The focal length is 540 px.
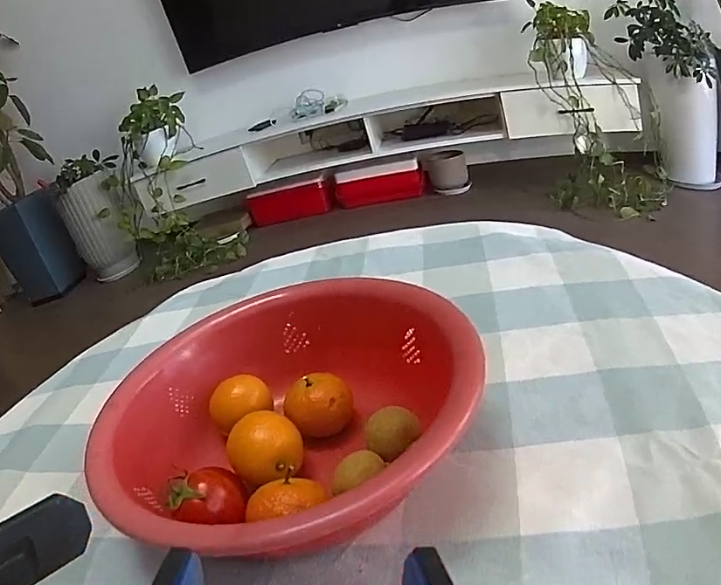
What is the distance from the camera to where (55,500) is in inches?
4.61

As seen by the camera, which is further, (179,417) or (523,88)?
(523,88)

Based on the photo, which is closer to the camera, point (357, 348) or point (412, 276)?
point (357, 348)

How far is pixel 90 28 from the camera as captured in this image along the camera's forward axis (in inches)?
80.23

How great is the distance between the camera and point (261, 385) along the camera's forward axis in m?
0.293

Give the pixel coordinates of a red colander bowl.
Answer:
[439, 361]

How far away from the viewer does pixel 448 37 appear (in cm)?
200.8

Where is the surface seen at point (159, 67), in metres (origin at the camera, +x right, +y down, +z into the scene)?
(-0.835, -1.049, 2.130)

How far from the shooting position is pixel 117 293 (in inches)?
83.16

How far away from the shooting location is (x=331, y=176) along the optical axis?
7.358 feet

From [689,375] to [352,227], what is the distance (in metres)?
1.787

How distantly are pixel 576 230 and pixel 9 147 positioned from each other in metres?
2.423

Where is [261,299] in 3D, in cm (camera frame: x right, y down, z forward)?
(-6.0, 0.3, 32.6)

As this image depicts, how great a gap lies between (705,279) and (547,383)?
126.6 centimetres

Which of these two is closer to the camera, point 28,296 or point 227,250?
point 227,250

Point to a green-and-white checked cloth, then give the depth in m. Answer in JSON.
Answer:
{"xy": [692, 519], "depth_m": 0.181}

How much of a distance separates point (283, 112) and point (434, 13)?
76.8 centimetres

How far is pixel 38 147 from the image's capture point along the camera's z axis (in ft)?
7.005

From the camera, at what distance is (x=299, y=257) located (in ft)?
1.747
